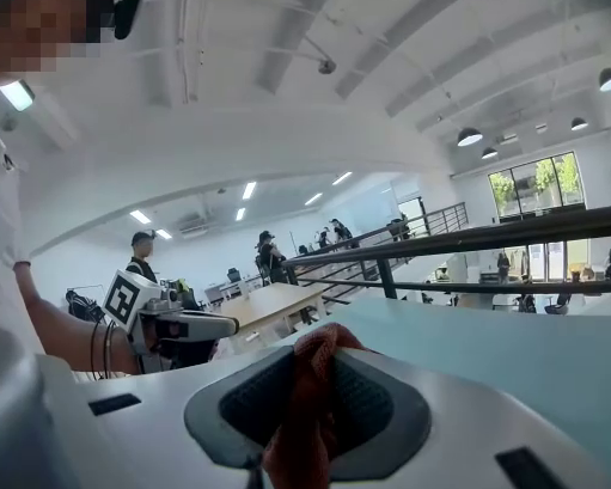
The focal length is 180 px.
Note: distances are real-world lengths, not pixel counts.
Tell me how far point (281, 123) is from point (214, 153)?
1.111 meters

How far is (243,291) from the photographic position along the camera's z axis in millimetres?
1963

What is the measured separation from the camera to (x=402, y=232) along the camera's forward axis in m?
3.612

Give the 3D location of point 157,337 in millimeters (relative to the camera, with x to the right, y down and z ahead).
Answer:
(-198, 120, 182)

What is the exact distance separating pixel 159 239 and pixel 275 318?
5842 millimetres

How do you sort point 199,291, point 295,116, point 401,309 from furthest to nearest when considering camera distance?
point 199,291, point 295,116, point 401,309

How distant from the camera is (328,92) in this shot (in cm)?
281.4

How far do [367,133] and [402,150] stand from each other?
3.920ft

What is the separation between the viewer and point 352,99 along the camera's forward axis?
3087mm

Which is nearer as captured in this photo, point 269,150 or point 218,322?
point 218,322

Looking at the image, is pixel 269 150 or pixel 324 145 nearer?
pixel 269 150

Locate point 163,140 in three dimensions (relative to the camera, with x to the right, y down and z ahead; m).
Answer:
(-1.706, -1.280, 1.710)

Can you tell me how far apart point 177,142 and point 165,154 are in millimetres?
209

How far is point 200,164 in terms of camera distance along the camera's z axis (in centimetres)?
190.8

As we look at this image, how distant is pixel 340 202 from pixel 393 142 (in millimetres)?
2878

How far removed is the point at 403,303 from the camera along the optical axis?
0.747 m

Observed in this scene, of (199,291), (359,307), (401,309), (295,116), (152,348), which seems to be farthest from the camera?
(199,291)

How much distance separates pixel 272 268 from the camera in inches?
104.49

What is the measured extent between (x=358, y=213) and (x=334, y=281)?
5.232 meters

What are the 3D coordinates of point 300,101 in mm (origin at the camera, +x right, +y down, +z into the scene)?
(-93, -2440, 2653)

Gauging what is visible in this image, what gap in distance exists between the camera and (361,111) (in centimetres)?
331.2

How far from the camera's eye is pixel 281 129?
95.95 inches

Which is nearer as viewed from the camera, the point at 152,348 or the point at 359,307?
the point at 152,348
